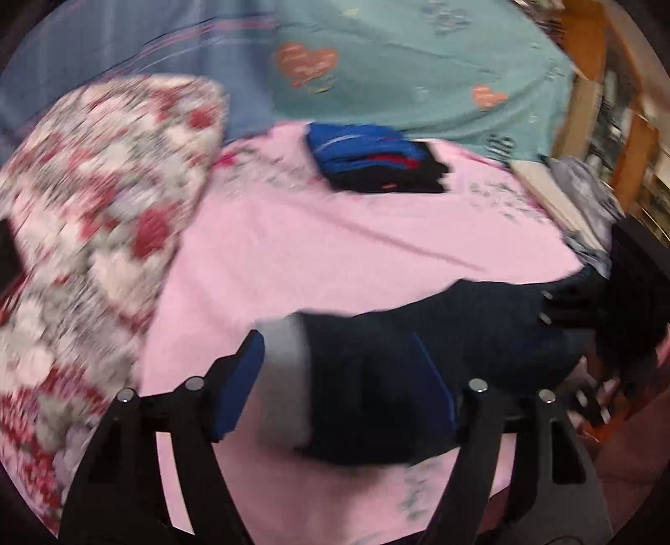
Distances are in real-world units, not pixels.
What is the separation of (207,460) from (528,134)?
1240 millimetres

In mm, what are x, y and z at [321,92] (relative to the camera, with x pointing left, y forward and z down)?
(35, 584, -472)

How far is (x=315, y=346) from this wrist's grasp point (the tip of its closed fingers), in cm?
6.4

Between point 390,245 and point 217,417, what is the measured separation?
34.1 centimetres

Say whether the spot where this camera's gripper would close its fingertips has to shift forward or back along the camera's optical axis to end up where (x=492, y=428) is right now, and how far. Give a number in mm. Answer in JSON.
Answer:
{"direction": "back", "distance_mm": 80}

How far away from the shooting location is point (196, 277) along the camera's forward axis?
0.908ft

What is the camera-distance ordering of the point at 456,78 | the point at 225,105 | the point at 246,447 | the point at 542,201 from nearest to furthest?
the point at 246,447
the point at 225,105
the point at 456,78
the point at 542,201

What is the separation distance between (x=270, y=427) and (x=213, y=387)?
0.119m

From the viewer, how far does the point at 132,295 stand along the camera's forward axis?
18.8 centimetres

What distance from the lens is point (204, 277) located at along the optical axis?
0.280 meters

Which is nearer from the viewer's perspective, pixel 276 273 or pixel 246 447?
pixel 246 447

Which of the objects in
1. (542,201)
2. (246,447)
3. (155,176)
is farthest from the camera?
(542,201)

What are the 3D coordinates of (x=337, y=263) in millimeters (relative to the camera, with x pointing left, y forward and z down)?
(-3, 332, -4)

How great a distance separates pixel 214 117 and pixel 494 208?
663 millimetres

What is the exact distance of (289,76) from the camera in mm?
538

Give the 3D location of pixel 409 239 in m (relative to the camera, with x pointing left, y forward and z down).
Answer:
(-0.116, 0.387, -0.041)

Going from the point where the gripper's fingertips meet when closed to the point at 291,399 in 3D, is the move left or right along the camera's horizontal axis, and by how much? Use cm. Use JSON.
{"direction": "left", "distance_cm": 3.1}

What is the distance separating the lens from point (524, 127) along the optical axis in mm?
721

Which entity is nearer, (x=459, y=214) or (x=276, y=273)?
(x=276, y=273)

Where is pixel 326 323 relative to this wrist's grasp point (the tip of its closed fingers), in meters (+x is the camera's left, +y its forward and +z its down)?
(0.006, 0.074, 0.011)

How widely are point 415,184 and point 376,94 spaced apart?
331 mm

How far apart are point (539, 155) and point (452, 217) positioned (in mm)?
720

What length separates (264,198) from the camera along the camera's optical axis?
0.411 m

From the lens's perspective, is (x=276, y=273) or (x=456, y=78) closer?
(x=276, y=273)

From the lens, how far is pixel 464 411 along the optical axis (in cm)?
6.4

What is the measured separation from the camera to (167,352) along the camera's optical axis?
20.4 centimetres

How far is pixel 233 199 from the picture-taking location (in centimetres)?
39.6
